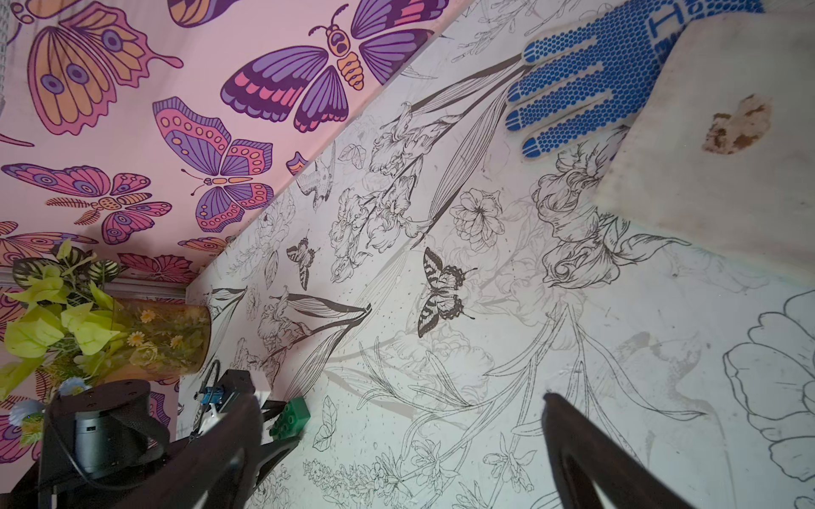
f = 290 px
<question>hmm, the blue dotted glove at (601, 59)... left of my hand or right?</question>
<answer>Right.</answer>
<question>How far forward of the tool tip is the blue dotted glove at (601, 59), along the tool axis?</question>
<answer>Approximately 22.1 cm.</answer>
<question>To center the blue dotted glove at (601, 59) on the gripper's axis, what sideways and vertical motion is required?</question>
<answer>Right: 16.7 cm; up: 11.4 cm.</answer>
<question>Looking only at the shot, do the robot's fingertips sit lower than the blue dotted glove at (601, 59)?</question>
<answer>Yes.</answer>
